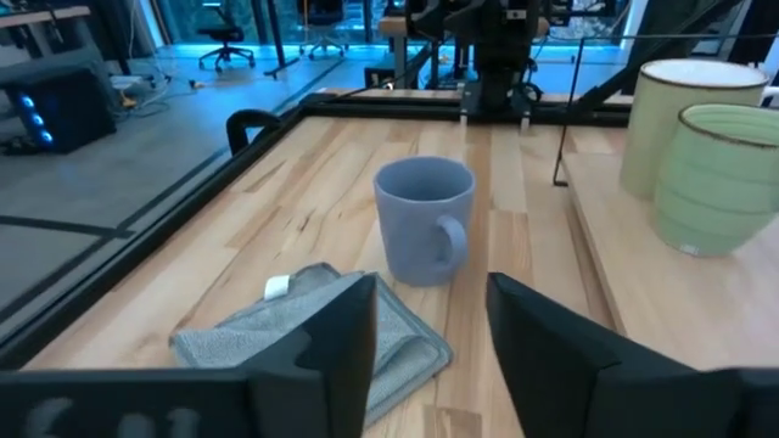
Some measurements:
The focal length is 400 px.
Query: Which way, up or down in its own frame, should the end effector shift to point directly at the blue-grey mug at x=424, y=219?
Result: Down
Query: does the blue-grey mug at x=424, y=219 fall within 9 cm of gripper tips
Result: No
